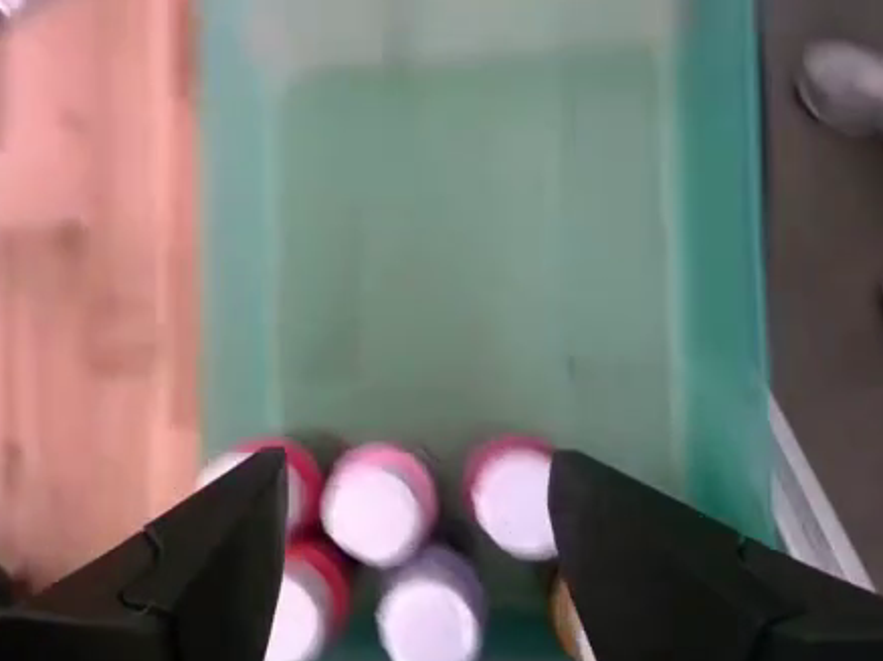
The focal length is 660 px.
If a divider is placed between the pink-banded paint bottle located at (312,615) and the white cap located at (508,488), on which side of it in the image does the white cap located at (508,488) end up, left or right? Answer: right
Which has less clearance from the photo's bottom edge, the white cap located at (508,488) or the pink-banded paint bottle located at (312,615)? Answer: the pink-banded paint bottle
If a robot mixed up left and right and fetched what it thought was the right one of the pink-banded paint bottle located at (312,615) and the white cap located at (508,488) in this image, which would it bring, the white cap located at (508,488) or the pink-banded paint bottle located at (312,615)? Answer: the pink-banded paint bottle
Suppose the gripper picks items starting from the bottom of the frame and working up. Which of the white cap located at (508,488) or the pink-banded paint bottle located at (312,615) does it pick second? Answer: the white cap
